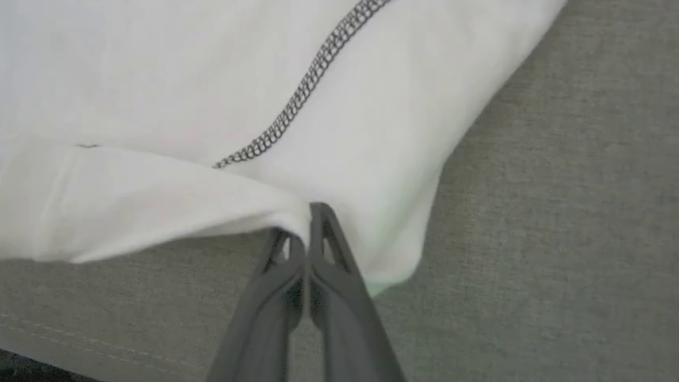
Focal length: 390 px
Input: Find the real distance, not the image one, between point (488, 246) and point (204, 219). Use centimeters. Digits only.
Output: 10.2
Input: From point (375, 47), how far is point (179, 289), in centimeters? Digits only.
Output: 12.7
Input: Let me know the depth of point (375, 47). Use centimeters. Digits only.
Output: 13.5
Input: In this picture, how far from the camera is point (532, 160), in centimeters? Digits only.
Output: 14.5
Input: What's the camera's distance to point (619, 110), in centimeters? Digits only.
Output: 14.2
